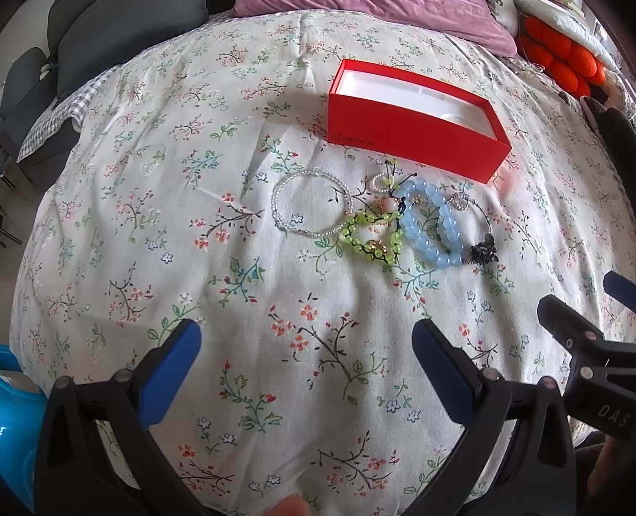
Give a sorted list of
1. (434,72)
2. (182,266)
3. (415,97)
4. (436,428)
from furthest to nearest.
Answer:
(434,72)
(415,97)
(182,266)
(436,428)

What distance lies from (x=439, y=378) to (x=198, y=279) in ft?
0.539

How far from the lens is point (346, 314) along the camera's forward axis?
16.2 cm

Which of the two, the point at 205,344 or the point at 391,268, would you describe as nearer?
the point at 205,344

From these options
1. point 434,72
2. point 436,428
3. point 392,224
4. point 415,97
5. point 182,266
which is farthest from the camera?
point 434,72

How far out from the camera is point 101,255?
176mm

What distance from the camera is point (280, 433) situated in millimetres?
128

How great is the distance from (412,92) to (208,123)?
23.2 centimetres

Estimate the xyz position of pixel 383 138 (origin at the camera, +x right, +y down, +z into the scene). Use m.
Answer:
(0.061, -0.107, 0.204)

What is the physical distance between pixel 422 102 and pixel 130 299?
33.1 cm

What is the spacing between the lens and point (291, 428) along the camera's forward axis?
130mm

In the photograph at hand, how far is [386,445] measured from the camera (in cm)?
12.2

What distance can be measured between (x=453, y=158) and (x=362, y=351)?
0.189 metres

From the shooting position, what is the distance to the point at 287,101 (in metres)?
0.253

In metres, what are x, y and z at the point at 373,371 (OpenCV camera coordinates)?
(0.036, 0.071, 0.144)

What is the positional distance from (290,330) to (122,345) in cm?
13.5

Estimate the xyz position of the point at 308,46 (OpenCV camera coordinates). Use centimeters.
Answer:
(-0.9, -33.3, 29.2)

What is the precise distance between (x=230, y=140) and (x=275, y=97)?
0.293 feet

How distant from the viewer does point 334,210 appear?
0.645ft

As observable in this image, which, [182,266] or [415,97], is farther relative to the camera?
[415,97]

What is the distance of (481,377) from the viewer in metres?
0.064

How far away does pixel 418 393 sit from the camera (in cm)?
13.7

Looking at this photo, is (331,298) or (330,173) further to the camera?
(330,173)
